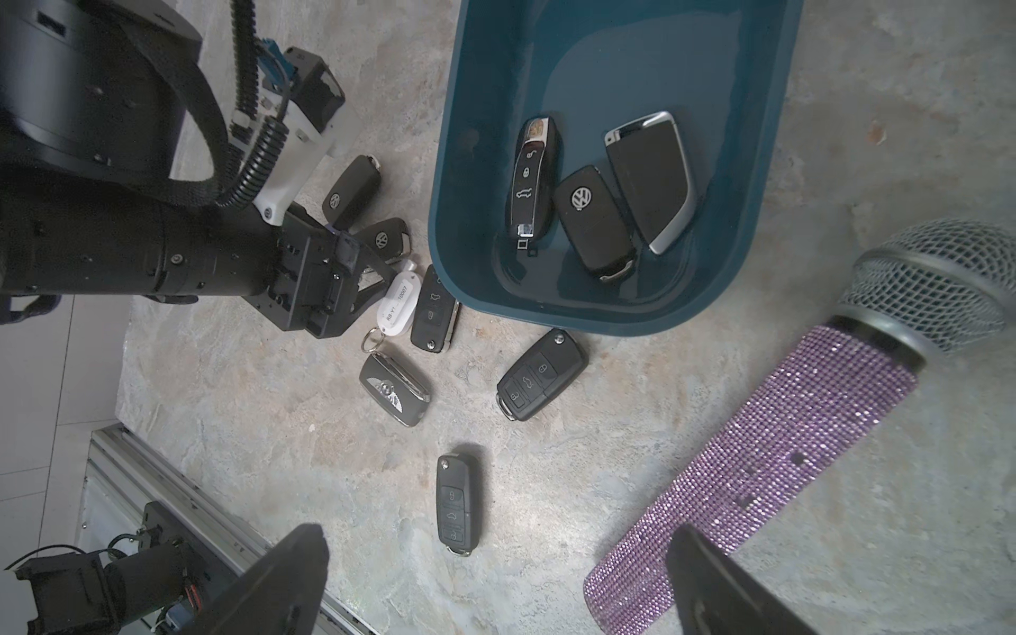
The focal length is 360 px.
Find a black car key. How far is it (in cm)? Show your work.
Position in the image: (555, 360)
Edges: (503, 412), (574, 341)
Size in pixels = sqrt((574 - 503)**2 + (412 - 341)**2) = 100 px
True size ~ 7.0 cm
Depth = focal length * true size / size in pixels = 360 * 7.0 / 100 = 25.2 cm
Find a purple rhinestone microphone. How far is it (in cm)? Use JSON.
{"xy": [770, 453], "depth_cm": 16.4}
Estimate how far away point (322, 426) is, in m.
0.352
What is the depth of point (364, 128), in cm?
34.5
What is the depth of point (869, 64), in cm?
18.3
